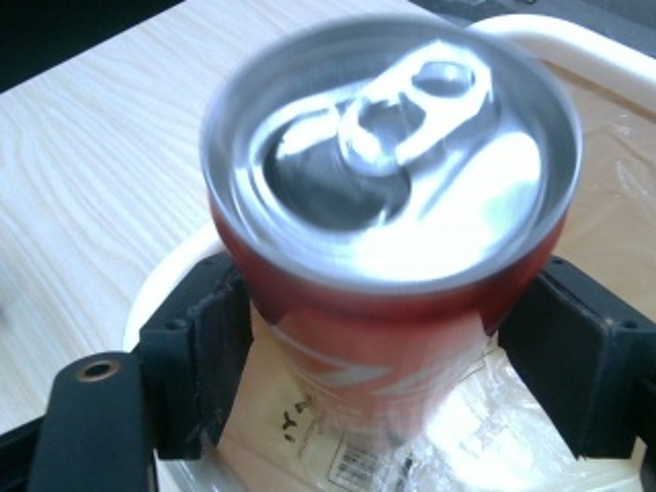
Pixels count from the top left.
Q: What's the range from the camera to the spot at pixel x=542, y=21?
A: 0.132 metres
Q: How big is the depth gap between the spot at pixel x=11, y=402 and the spot at pixel x=581, y=355?
A: 0.166 metres
Q: Estimate depth: the spot at pixel x=83, y=187.
A: 0.310 metres
Q: Kindly provide the distance between the spot at pixel x=581, y=355 and the spot at pixel x=11, y=402.
A: 0.275 metres
Q: From this vantage point, how far off is the spot at pixel x=605, y=279?
A: 0.172 metres
Q: whats closer to the camera the spot at pixel x=636, y=29 or the spot at pixel x=605, y=413
A: the spot at pixel x=605, y=413
